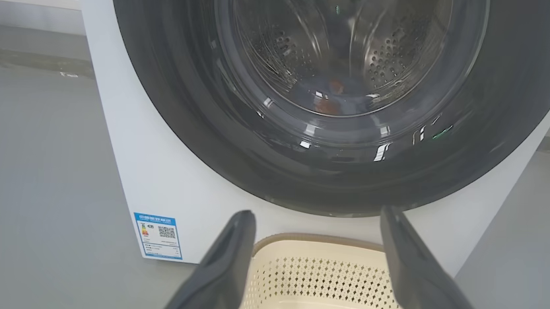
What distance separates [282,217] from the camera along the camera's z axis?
1.644 feet

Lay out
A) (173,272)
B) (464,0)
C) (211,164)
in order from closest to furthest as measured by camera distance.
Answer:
(464,0)
(211,164)
(173,272)

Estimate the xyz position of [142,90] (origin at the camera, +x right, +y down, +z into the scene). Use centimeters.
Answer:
(-15.6, -7.6, 41.4)

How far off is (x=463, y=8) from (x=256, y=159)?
28.7 cm

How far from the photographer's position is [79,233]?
2.151ft

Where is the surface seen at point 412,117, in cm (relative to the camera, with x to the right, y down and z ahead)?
(17.2, -4.7, 38.4)

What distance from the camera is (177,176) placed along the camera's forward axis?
48.0cm

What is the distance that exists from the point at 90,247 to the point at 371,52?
1.941ft

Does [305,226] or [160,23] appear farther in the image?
[305,226]

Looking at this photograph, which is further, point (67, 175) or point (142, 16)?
point (67, 175)

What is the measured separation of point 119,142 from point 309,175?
0.847 feet

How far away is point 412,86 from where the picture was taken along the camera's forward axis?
0.37m

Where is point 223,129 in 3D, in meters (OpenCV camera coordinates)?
(-0.060, -0.029, 0.398)

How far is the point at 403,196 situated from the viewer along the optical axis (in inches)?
15.22

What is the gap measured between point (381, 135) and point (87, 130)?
2.621ft

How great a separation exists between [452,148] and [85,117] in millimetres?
938

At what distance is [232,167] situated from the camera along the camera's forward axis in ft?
1.37

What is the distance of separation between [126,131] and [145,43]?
0.16 m

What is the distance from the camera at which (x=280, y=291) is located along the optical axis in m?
0.55

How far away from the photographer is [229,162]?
414 mm

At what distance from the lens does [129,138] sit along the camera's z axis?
0.46 m

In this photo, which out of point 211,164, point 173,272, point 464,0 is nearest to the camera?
point 464,0
